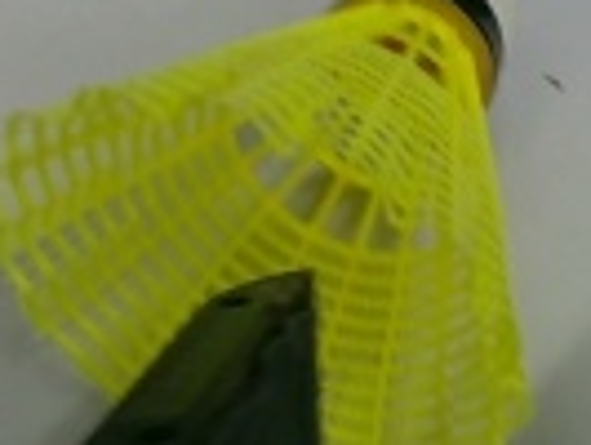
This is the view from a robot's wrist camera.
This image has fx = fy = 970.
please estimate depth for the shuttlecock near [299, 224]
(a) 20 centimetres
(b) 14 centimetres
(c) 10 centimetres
(b) 14 centimetres
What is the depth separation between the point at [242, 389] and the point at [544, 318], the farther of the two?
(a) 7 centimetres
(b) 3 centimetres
(a) 7 centimetres
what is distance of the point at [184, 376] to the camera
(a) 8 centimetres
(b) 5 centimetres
(a) 8 centimetres
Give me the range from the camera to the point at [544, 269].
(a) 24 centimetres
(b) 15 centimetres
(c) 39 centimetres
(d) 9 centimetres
(b) 15 centimetres
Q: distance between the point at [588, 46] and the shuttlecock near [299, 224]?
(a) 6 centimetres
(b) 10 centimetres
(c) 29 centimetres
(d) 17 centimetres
(a) 6 centimetres
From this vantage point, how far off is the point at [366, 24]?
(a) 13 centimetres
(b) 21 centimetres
(a) 13 centimetres
